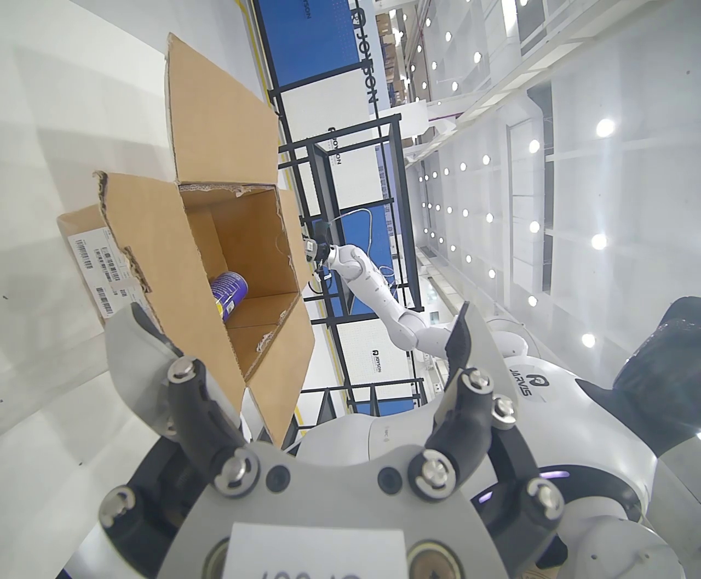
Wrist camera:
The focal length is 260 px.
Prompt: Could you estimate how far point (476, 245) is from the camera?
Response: approximately 573.9cm

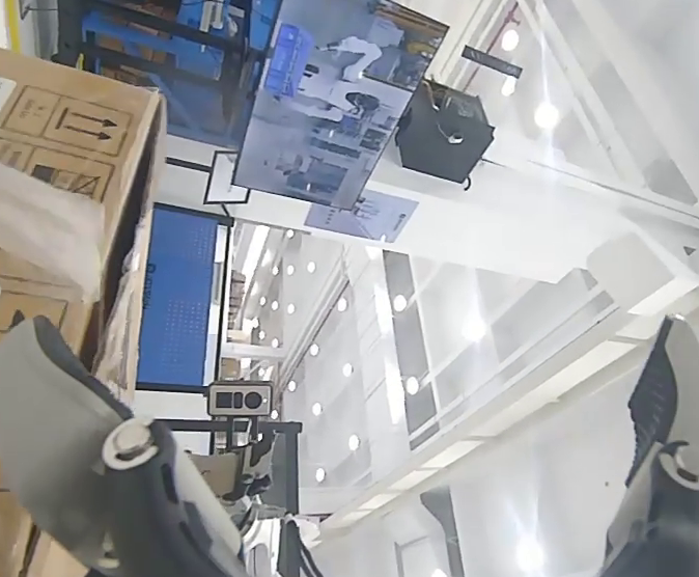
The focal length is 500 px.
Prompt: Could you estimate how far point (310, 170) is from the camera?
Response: approximately 328.7cm

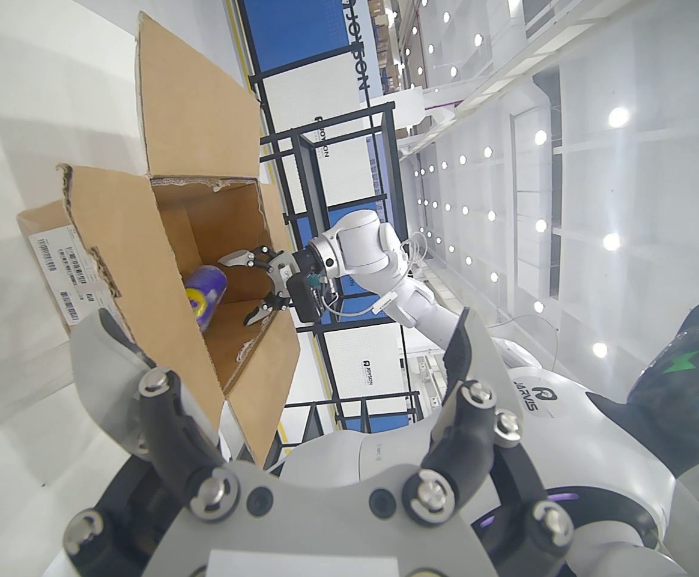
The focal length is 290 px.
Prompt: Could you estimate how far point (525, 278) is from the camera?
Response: approximately 516.6cm

